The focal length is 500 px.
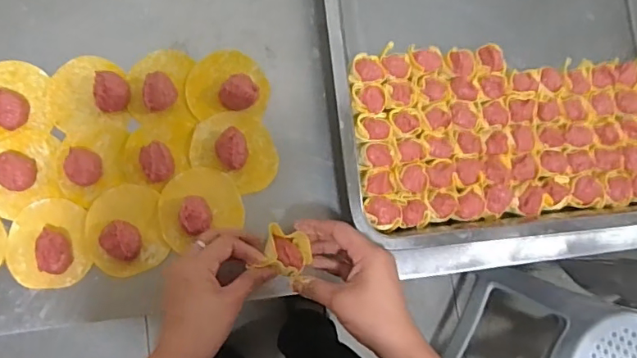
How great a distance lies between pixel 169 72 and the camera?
0.491 meters

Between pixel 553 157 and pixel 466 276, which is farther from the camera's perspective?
pixel 466 276

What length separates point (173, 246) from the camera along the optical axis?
1.550 ft

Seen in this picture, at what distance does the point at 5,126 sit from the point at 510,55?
1.722ft

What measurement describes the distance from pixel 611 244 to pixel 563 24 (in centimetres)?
24.4

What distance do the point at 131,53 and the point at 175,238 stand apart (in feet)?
0.642

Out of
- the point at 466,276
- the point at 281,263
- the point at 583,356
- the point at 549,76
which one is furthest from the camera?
the point at 466,276

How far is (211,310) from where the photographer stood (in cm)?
40.0

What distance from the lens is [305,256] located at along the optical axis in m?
0.448

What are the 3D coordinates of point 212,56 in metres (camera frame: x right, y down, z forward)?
(-0.108, -0.124, 0.505)

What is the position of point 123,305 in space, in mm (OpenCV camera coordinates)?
(-187, 121, 460)

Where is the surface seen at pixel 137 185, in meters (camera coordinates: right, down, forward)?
(-0.175, 0.006, 0.468)

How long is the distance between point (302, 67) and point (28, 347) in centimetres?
104.7

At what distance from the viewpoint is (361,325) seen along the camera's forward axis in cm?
39.5

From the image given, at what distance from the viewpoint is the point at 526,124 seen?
52.4 cm

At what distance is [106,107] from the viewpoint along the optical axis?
1.525 ft

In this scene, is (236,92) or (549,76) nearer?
(236,92)

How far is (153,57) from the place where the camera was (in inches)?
19.39

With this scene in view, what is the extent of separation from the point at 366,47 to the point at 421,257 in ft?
0.733

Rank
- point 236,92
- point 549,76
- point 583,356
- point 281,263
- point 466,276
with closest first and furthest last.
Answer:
point 281,263
point 236,92
point 549,76
point 583,356
point 466,276

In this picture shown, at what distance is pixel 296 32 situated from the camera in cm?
53.2

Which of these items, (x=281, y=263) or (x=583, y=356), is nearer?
(x=281, y=263)

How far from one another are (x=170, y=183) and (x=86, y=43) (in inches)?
6.75
